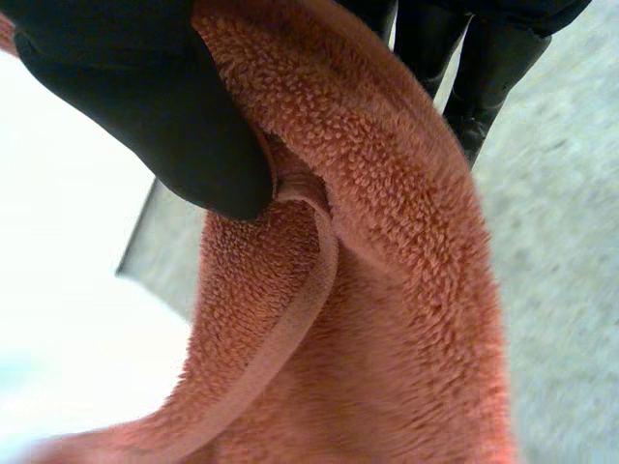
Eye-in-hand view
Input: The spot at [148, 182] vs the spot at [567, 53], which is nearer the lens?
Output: the spot at [567, 53]
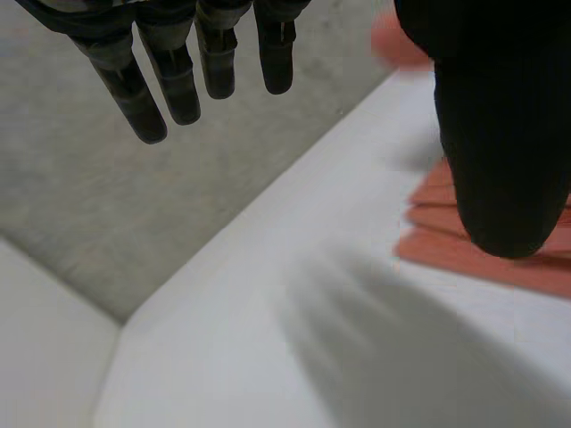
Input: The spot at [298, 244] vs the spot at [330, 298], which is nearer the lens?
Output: the spot at [330, 298]
